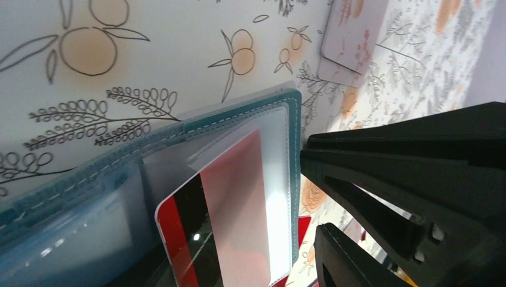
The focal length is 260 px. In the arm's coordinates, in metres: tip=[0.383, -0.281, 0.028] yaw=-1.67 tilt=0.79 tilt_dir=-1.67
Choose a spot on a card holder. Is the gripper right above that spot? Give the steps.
Card holder: at (78, 227)
Spot straight below the gripper: (243, 225)
Error right in the image: about -0.048 m
Error up in the image: about 0.026 m
Image right, in the arm's axes = (cos(yaw), sin(yaw)) = (cos(-1.67), sin(-1.67)) = (-0.099, -0.995)
Image up, in the arm's axes = (-sin(yaw), cos(yaw)) = (0.995, -0.099)
Move = error right * image right + error up * image up = -0.048 * (-0.099, -0.995) + 0.026 * (0.995, -0.099) = (0.031, 0.045) m
Target = tip + move = (0.383, -0.281) + (0.031, 0.045) = (0.414, -0.236) m
Length of the move = sqrt(0.031^2 + 0.045^2) = 0.055 m
Lined up (within 0.02 m)? 0.055 >= 0.02, so no
